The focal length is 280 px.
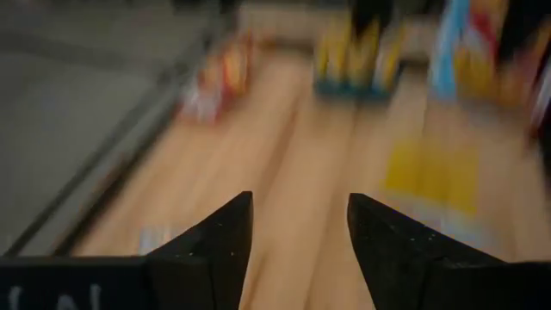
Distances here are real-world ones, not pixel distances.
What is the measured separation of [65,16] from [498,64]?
160.21 inches

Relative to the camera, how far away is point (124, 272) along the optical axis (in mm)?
34

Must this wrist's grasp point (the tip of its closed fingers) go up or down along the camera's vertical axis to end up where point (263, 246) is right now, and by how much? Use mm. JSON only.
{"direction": "down", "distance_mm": 126}

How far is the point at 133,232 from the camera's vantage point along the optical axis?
1.570 feet

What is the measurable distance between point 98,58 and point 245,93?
250.4 cm

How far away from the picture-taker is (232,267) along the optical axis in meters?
0.076

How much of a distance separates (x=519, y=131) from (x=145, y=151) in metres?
0.788

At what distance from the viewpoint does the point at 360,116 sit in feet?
2.055

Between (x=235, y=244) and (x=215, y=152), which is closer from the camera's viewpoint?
(x=235, y=244)

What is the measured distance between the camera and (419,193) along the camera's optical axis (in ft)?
1.638

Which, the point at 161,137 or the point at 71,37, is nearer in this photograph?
the point at 161,137

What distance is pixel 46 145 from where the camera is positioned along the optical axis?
6.063 feet

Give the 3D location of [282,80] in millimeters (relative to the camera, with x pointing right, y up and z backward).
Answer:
(14, 199, -721)

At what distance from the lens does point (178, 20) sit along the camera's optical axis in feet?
9.531

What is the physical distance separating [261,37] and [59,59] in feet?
8.561

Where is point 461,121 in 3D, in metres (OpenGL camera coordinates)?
(0.401, 0.077, -0.600)

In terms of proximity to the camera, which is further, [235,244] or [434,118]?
[434,118]

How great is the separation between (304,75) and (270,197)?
0.374 metres

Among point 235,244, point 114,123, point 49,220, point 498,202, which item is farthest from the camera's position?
point 114,123

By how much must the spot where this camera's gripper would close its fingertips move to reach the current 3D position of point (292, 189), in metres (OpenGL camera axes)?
(0.018, -0.039, -0.409)

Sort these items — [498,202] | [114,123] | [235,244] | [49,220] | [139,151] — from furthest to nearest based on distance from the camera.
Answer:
[114,123] > [49,220] > [139,151] > [498,202] > [235,244]

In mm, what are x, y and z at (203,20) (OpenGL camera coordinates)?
(-764, 1426, -2879)

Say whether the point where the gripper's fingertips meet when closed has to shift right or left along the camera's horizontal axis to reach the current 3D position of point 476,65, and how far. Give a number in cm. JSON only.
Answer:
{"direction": "right", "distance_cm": 19.0}

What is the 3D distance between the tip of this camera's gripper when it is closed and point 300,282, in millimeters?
350

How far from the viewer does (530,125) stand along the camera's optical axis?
584 millimetres

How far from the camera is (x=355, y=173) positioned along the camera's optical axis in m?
0.534

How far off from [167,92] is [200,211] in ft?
6.266
